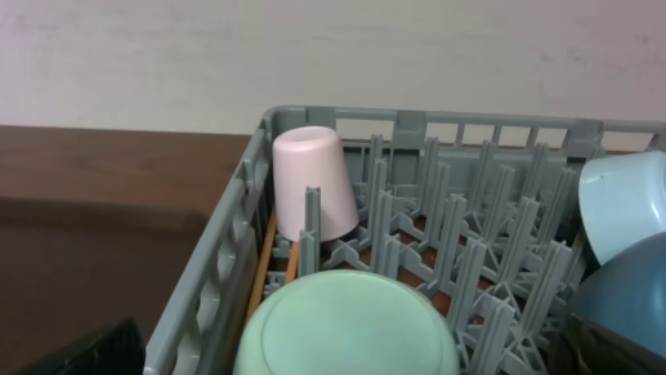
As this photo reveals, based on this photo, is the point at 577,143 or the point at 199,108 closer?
the point at 577,143

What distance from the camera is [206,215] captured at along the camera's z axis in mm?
424

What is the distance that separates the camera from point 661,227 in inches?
10.71

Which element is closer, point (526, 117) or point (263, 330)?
point (263, 330)

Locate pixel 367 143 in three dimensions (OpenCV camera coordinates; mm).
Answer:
(38, -47, 455)

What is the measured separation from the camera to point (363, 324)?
18.7 centimetres

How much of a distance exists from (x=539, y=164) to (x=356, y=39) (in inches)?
10.82

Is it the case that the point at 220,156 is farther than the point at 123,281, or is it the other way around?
the point at 220,156

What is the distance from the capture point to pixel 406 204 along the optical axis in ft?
1.437

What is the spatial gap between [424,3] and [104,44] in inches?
16.71

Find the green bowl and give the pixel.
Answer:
[351,353]

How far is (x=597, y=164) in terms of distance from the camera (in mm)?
321

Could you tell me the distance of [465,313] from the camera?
27.9 centimetres

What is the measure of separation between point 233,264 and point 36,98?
52.6 cm

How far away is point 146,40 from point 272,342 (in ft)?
1.696

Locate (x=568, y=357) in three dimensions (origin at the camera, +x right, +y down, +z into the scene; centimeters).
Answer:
(5.0, 3.6, 8.5)

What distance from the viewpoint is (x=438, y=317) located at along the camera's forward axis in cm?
20.1

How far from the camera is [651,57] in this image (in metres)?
0.542
